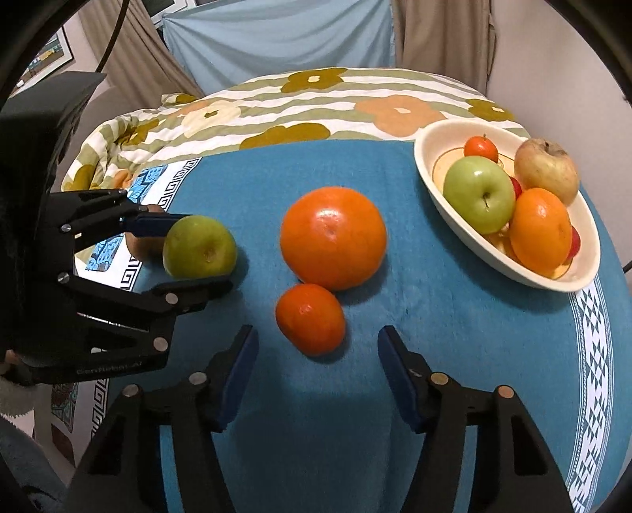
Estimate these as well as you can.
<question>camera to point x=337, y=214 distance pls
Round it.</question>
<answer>5 in</answer>
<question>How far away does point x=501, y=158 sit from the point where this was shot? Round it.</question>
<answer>7 in</answer>
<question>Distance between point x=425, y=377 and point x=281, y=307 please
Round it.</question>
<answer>3 in</answer>
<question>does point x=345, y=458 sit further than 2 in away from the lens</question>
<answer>yes</answer>
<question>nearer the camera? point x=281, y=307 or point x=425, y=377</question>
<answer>point x=425, y=377</answer>
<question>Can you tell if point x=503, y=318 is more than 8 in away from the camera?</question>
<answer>no</answer>
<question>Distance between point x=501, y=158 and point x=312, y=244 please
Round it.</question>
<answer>10 in</answer>
